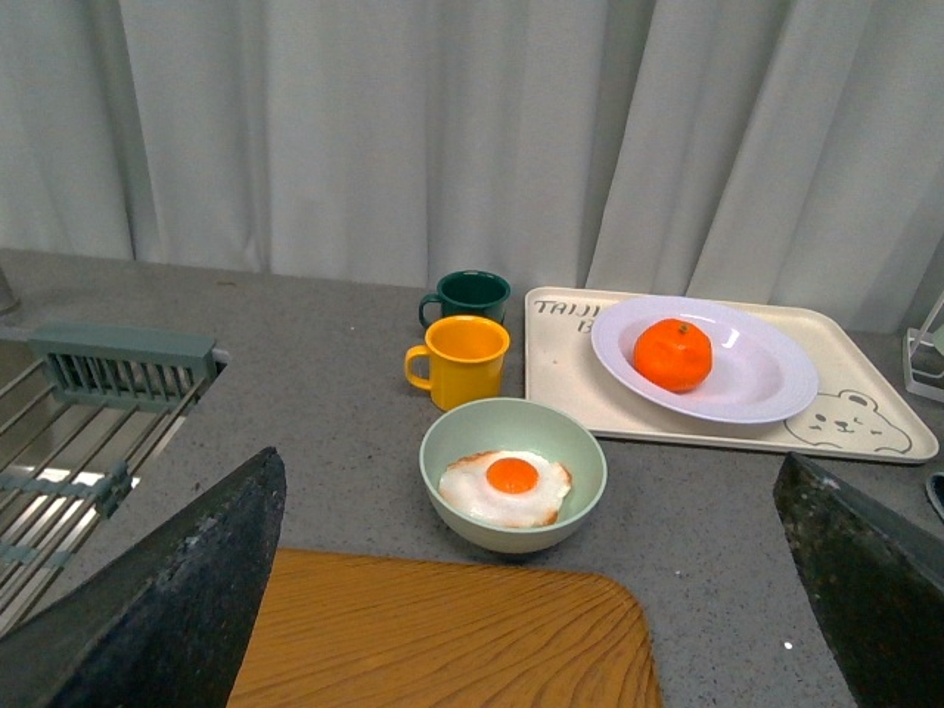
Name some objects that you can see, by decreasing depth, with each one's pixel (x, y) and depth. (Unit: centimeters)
- dark green mug: [484, 294], 64.4 cm
- gray dish rack: [89, 404], 63.8 cm
- white plate: [760, 375], 62.9 cm
- gray curtain: [775, 152], 61.6 cm
- beige tray: [854, 413], 58.8 cm
- yellow mug: [465, 353], 56.8 cm
- orange persimmon: [673, 354], 56.3 cm
- light green bowl: [486, 424], 48.1 cm
- fried egg: [502, 488], 44.2 cm
- brown wooden board: [332, 629], 35.7 cm

